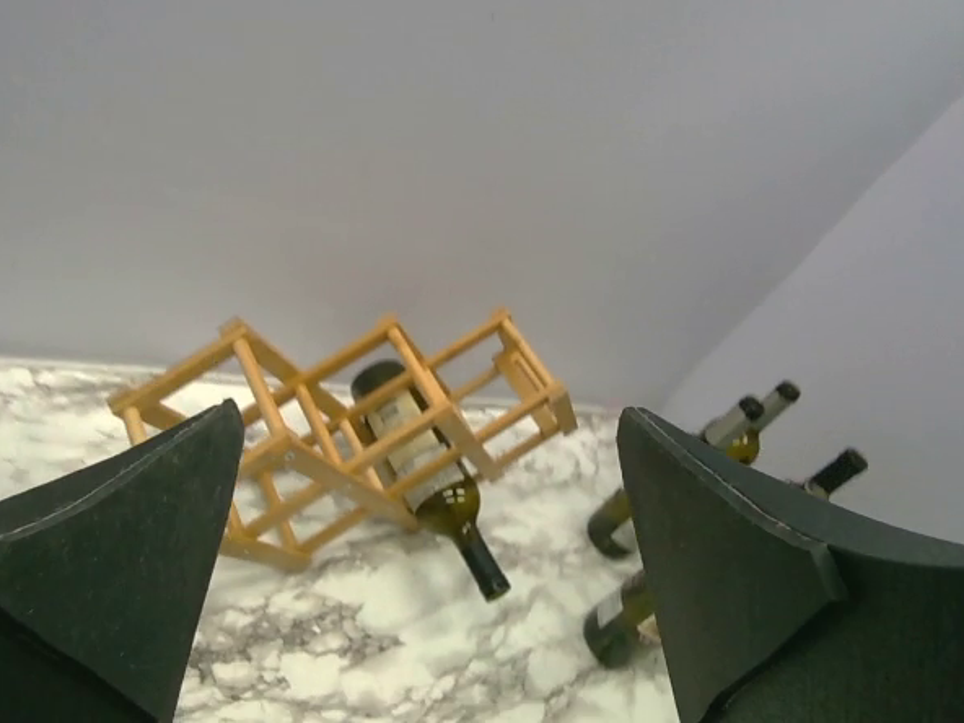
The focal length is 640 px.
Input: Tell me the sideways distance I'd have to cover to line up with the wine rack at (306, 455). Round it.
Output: Around 4 inches left.
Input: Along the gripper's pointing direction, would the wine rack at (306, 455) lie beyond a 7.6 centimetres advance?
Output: Yes
